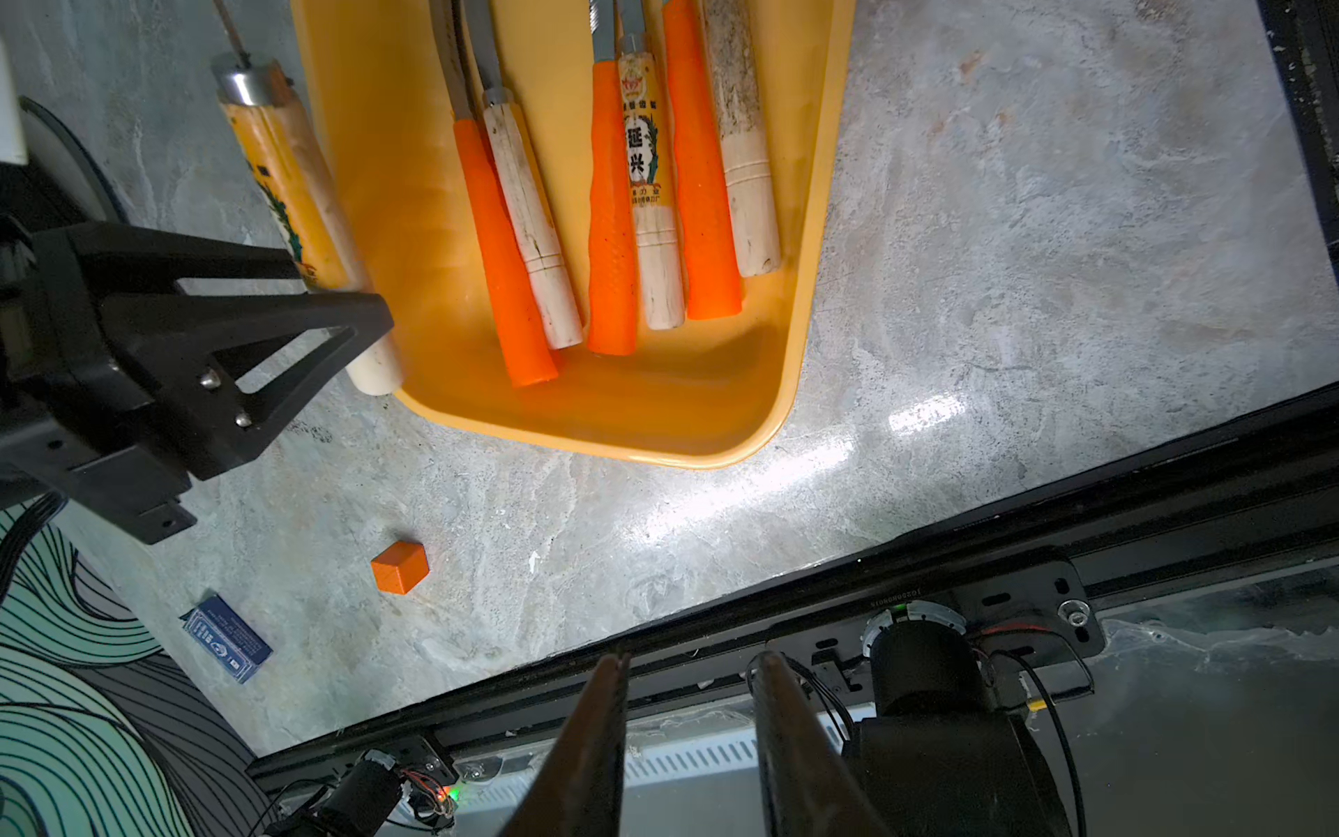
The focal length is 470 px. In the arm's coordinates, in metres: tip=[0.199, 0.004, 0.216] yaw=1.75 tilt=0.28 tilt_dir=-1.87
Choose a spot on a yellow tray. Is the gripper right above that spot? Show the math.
Yellow tray: pixel (685, 405)
Going straight down, the gripper lands at: (758, 426)
Error right in the picture ≈ -0.047 m
Error up in the picture ≈ -0.009 m (as if seen from straight overhead; perspective puts the point's pixel above the landing spot)
Picture right, in the arm's axes = (cos(yaw), sin(yaw)) = (cos(1.75), sin(1.75)) = (-0.178, 0.984)
Picture up, in the arm's axes = (-sin(yaw), cos(yaw)) = (-0.984, -0.178)
Move = error right × picture right + error up × picture up = -0.047 × (-0.178, 0.984) + (-0.009) × (-0.984, -0.178) = (0.017, -0.045) m
Goal = tip + move = (0.199, 0.004) + (0.017, -0.045) = (0.216, -0.041) m
Distance to move = √(0.017² + (-0.045)²) = 0.048 m
Lined up (within 0.02 m)? 0.048 ≥ 0.02, so no
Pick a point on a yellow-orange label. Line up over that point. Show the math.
Yellow-orange label: pixel (644, 106)
Going straight down, the gripper lands at: (758, 426)
Error right in the picture ≈ -0.070 m
Error up in the picture ≈ 0.137 m
Picture right, in the arm's axes = (cos(yaw), sin(yaw)) = (cos(1.75), sin(1.75)) = (-0.178, 0.984)
Picture up, in the arm's axes = (-sin(yaw), cos(yaw)) = (-0.984, -0.178)
Move = error right × picture right + error up × picture up = -0.070 × (-0.178, 0.984) + 0.137 × (-0.984, -0.178) = (-0.122, -0.093) m
Goal = tip + move = (0.199, 0.004) + (-0.122, -0.093) = (0.077, -0.089) m
Distance to move = √((-0.122)² + (-0.093)²) = 0.153 m
Lined up already (within 0.02 m)? 0.153 ≥ 0.02, so no
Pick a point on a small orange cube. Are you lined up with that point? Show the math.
Small orange cube: pixel (402, 565)
Going straight down, the gripper lands at: (758, 426)
Error right in the picture ≈ -0.298 m
Error up in the picture ≈ -0.169 m
Picture right, in the arm's axes = (cos(yaw), sin(yaw)) = (cos(1.75), sin(1.75)) = (-0.178, 0.984)
Picture up, in the arm's axes = (-sin(yaw), cos(yaw)) = (-0.984, -0.178)
Move = error right × picture right + error up × picture up = -0.298 × (-0.178, 0.984) + (-0.169) × (-0.984, -0.178) = (0.219, -0.263) m
Goal = tip + move = (0.199, 0.004) + (0.219, -0.263) = (0.418, -0.259) m
Distance to move = √(0.219² + (-0.263)²) = 0.342 m
Lined up (within 0.02 m)? 0.342 ≥ 0.02, so no
